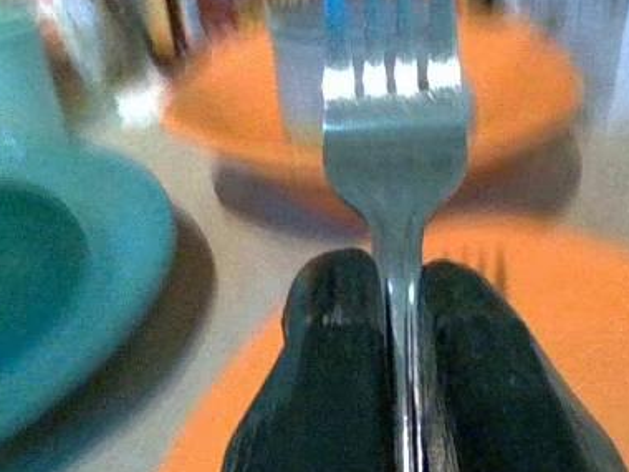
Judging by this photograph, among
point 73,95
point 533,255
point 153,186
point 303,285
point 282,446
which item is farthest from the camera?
point 73,95

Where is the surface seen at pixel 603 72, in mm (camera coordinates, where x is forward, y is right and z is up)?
(332, 146, 83)

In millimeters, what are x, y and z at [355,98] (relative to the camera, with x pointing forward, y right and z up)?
(121, 7, 25)

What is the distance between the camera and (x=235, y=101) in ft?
1.063

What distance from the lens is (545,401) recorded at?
0.062 meters

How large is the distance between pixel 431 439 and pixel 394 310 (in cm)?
2.5

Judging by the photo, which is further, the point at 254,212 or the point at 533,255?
the point at 254,212

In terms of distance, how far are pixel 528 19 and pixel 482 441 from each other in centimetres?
31.9

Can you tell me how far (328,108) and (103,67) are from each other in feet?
1.177

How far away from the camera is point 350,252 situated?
10.0cm

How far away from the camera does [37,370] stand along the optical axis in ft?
0.626

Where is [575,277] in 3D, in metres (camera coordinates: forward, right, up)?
(0.217, 0.086, -0.014)

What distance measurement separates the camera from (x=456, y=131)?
0.119 metres

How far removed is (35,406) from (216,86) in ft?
0.626

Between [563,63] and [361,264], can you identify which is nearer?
[361,264]

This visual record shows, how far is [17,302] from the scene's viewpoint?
236 mm

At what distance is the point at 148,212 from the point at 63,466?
10.2 cm

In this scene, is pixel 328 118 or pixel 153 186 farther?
pixel 153 186

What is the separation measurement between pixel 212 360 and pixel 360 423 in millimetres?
162

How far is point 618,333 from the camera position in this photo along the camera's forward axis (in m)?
0.197

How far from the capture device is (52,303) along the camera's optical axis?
0.760ft

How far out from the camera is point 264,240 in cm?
27.6

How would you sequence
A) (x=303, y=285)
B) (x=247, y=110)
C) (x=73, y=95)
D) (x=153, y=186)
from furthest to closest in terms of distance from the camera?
(x=73, y=95) > (x=247, y=110) > (x=153, y=186) > (x=303, y=285)
